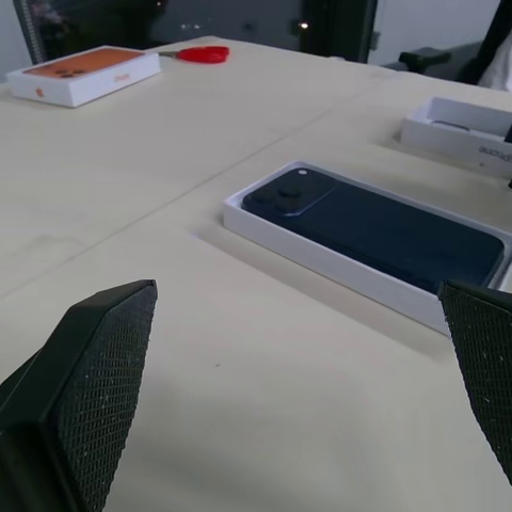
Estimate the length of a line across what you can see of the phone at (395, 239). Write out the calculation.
Physical size ≈ 15.7 cm
Edge pixels: (258, 189), (493, 275)
Size in the image = √((493 - 258)² + (275 - 189)²) = 250 px
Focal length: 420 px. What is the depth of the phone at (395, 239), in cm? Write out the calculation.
Depth = focal length × physical size / size in the image = 420 × 15.7 / 250 = 26.4 cm
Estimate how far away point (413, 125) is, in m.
0.409
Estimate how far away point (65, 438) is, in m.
0.058
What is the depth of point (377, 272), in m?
0.231
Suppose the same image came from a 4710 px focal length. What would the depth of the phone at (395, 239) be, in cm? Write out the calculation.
Depth = focal length × physical size / size in the image = 4710 × 15.7 / 250 = 295.8 cm
